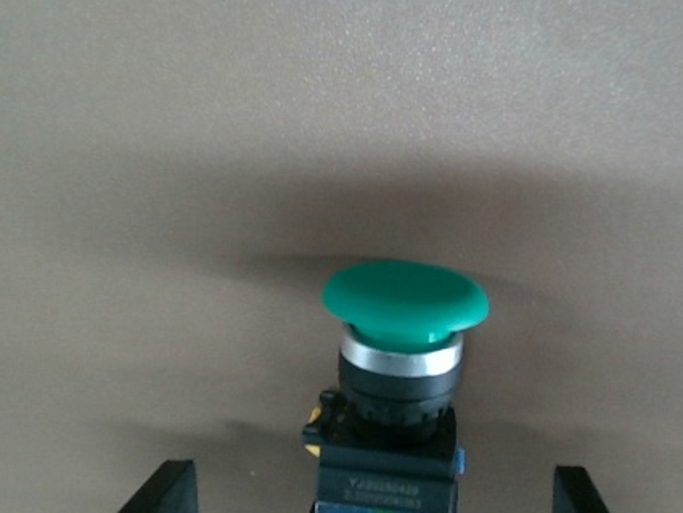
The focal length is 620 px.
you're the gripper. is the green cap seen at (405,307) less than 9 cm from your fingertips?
Yes
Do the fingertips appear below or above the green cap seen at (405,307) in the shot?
Below
